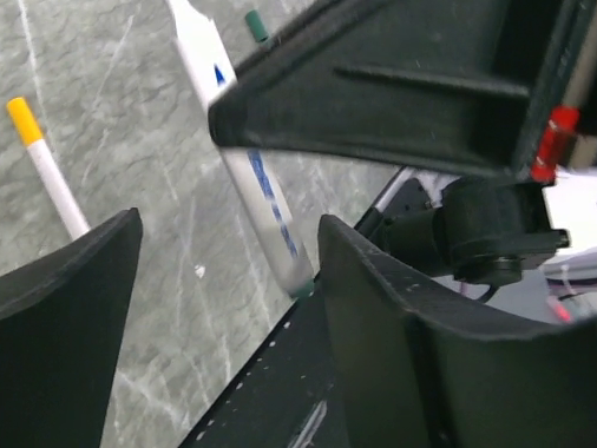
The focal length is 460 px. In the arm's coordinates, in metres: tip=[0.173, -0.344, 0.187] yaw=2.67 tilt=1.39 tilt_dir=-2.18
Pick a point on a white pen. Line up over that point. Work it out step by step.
White pen: at (205, 59)
Where the gripper would land: (229, 222)
Offset right in the image ≈ -0.034 m
Offset up in the image ≈ 0.025 m
Image right, in the arm's axes = (cos(yaw), sin(yaw)) = (cos(2.67), sin(2.67)) = (-0.891, 0.454)
Image up, in the arm's axes = (-sin(yaw), cos(yaw)) = (-0.454, -0.891)
Move = offset right · image right + offset up · image up = -0.034 · (-0.891, 0.454) + 0.025 · (-0.454, -0.891) = (0.019, -0.038) m
New position = tip + move = (0.173, -0.344) + (0.019, -0.038) = (0.192, -0.382) m
Distance to move = √(0.019² + (-0.038)²) = 0.042 m
Lined up already (within 0.02 m)? 0.042 ≥ 0.02, so no
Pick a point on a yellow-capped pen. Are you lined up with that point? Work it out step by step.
Yellow-capped pen: at (19, 111)
Where the gripper would land: (229, 222)
Offset right in the image ≈ -0.051 m
Offset up in the image ≈ 0.107 m
Image right, in the arm's axes = (cos(yaw), sin(yaw)) = (cos(2.67), sin(2.67)) = (-0.891, 0.454)
Image up, in the arm's axes = (-sin(yaw), cos(yaw)) = (-0.454, -0.891)
Move = offset right · image right + offset up · image up = -0.051 · (-0.891, 0.454) + 0.107 · (-0.454, -0.891) = (-0.003, -0.118) m
New position = tip + move = (0.173, -0.344) + (-0.003, -0.118) = (0.170, -0.462) m
Distance to move = √((-0.003)² + (-0.118)²) = 0.118 m
Lined up (within 0.02 m)? 0.118 ≥ 0.02, so no
